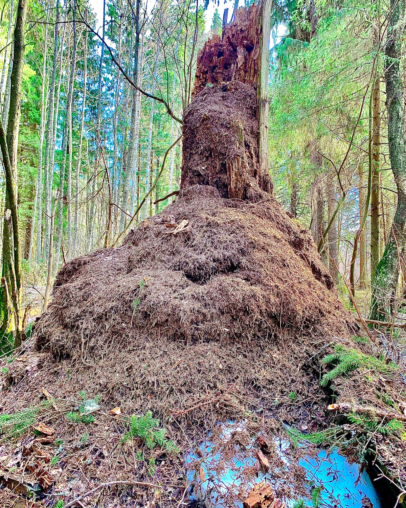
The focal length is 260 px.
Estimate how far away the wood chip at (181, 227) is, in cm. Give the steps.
Edge pixels: (186, 219), (174, 235)
Actual size: about 23.3 cm
Apparent size = sqrt((186 - 174)^2 + (235 - 219)^2) = 20 px
Distance = focal length * actual size / apparent size = 260 * 23.3 / 20 = 302.9 cm
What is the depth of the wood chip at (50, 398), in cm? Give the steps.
Edge pixels: (41, 388), (57, 409)
Actual size: about 20.8 cm
Apparent size = sqrt((57 - 41)^2 + (409 - 388)^2) = 26 px
Distance = focal length * actual size / apparent size = 260 * 20.8 / 26 = 208.0 cm
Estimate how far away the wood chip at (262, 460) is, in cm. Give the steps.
Edge pixels: (258, 450), (266, 472)
Actual size: about 14.0 cm
Apparent size = sqrt((266 - 258)^2 + (472 - 450)^2) = 23 px
Distance = focal length * actual size / apparent size = 260 * 14.0 / 23 = 158.3 cm
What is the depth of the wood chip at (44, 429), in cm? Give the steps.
Edge pixels: (35, 426), (52, 434)
Actual size: about 13.1 cm
Apparent size = sqrt((52 - 35)^2 + (434 - 426)^2) = 19 px
Distance = focal length * actual size / apparent size = 260 * 13.1 / 19 = 179.3 cm
